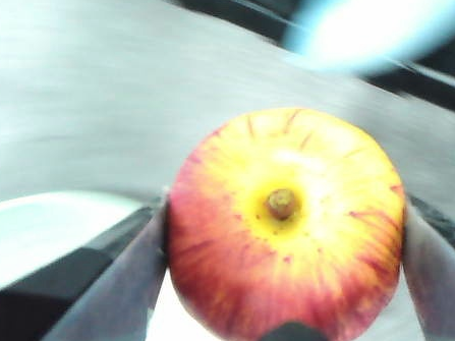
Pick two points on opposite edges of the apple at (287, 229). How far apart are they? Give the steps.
Actual size ≈ 5.8 cm
Edges: (169, 229), (402, 229)
Apparent size = 402 − 169 = 233 px
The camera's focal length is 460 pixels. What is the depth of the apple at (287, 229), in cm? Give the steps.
Distance = focal length × actual size / apparent size = 460 × 5.8 / 233 = 11.5 cm
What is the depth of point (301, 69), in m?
0.248
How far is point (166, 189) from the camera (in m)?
0.237
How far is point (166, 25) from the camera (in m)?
0.271
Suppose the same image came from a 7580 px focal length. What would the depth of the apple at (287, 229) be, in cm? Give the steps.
Distance = focal length × actual size / apparent size = 7580 × 5.8 / 233 = 188.7 cm
